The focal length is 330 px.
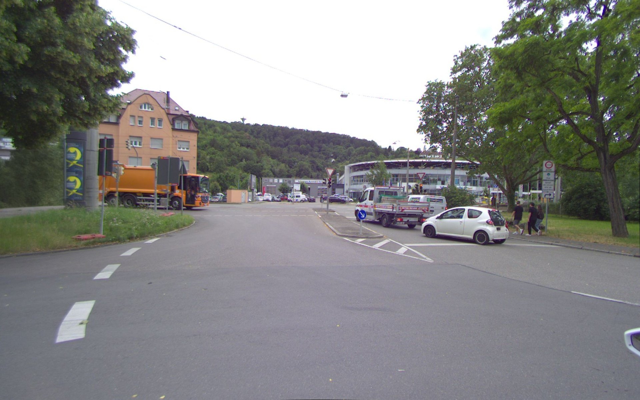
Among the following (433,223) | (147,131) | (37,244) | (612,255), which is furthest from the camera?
(147,131)

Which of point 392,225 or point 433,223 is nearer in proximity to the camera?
point 433,223

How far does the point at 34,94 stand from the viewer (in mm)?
8821

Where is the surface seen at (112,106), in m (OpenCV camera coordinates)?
(-7.29, -3.19, 11.38)

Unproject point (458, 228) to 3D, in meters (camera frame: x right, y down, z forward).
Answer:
(5.62, 1.03, 13.57)

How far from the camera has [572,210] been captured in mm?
36022

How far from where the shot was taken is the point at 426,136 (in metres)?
39.7

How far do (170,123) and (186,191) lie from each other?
3375 cm

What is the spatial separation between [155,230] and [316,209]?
16488 mm

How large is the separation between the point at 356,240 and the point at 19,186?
67793mm

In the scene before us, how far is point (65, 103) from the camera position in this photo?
10109mm

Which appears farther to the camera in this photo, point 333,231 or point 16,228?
point 333,231

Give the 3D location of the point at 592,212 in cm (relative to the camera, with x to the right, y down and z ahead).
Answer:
(2702, 101, 3289)

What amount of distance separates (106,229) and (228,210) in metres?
13.5

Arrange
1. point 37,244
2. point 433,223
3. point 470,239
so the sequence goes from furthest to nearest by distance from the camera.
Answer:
point 433,223 > point 470,239 > point 37,244

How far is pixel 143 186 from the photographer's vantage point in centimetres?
2620

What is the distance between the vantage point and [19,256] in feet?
26.1

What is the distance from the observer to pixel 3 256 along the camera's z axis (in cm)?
802

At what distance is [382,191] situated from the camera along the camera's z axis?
20378 millimetres

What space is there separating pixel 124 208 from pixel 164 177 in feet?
9.83

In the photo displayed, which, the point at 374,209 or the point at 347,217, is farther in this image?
the point at 347,217

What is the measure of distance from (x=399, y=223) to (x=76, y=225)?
15649mm

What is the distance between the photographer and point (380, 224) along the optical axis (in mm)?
18459
